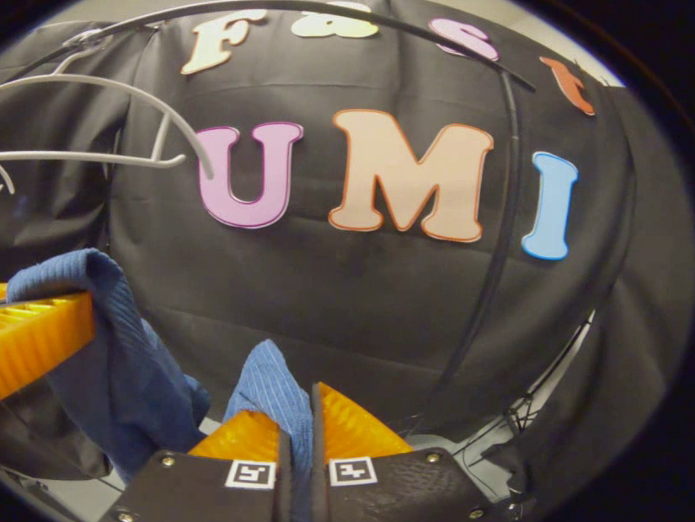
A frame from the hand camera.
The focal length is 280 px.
**Question:** From the viewpoint of this shot, is point <442, 434> under 200 cm away?
(a) Yes
(b) No
**Answer:** (a)

**Question:** From the viewpoint of this shot, is point <314, 454> under 5 cm away?
(a) No
(b) Yes
**Answer:** (a)

**Question:** From the viewpoint of this shot, is point <239, 215> under 100 cm away?
(a) Yes
(b) No
**Answer:** (a)

**Question:** From the viewpoint of this shot, is the blue shirt @ <127, 363> under 4.3 cm away?
(a) Yes
(b) No
**Answer:** (b)

**Question:** From the viewpoint of this shot, is point <493, 167> under 20 cm away?
(a) No
(b) Yes
**Answer:** (a)

**Question:** From the viewpoint of this shot, is point <170, 320> under 90 cm away?
(a) No
(b) Yes
**Answer:** (b)

